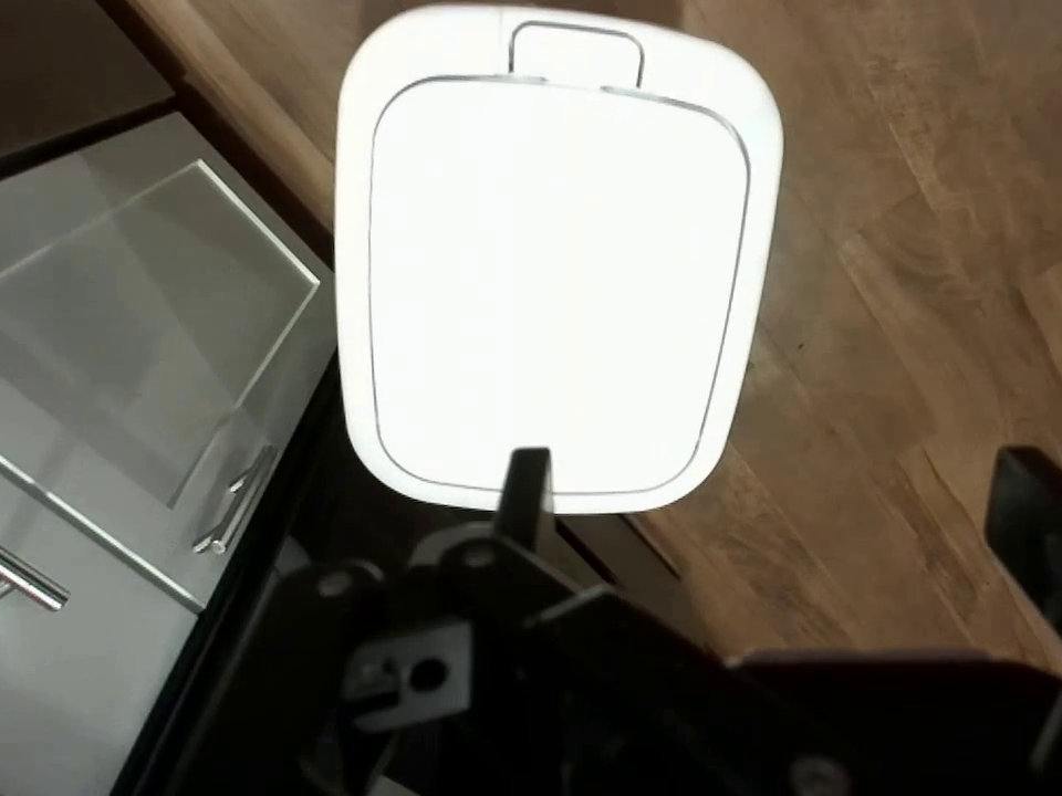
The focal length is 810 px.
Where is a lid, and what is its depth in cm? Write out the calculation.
Position in the image: (558, 158)
Endpoints: (336, 249), (762, 272)
Size in the image = √((762 − 336)² + (272 − 249)²) = 427 px
Actual size ≈ 30.9 cm
Distance = focal length × actual size ÷ size in the image = 810 × 30.9 ÷ 427 = 58.6 cm
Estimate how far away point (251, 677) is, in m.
0.090
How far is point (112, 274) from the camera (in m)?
0.667
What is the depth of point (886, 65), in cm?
112.2
